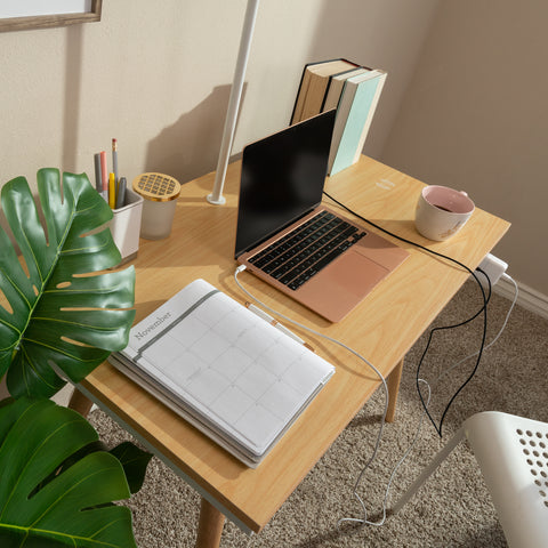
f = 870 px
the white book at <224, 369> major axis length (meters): 0.28
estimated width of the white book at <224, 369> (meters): 0.19
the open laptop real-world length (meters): 0.35
